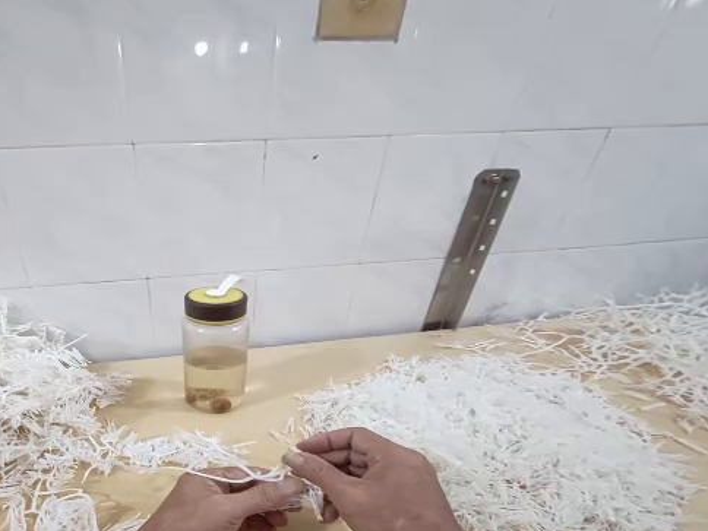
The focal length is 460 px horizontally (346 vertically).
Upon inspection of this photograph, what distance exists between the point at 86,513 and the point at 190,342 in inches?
9.41

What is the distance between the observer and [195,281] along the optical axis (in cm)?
60.4

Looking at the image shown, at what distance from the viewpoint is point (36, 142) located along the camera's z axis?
461 millimetres

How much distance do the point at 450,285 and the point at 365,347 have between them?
18.3cm

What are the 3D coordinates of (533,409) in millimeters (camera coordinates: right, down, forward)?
(189, 207, 560)

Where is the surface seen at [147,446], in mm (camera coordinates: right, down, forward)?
(-185, 225, 385)

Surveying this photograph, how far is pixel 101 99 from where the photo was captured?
0.48 meters

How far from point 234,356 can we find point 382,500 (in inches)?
10.09

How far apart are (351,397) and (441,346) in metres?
0.25

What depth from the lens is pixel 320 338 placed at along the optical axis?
74.7 centimetres

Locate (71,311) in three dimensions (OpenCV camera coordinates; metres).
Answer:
(-0.359, 0.064, 0.546)

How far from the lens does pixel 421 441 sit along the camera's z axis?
441mm

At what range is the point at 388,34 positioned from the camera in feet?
1.98

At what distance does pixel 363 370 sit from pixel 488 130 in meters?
0.40

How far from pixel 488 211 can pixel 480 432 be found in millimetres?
408

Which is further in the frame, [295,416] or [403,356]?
[403,356]

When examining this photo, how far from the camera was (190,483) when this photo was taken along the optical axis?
0.29 metres

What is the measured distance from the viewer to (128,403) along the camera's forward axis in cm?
47.7

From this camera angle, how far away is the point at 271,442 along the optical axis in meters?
0.45
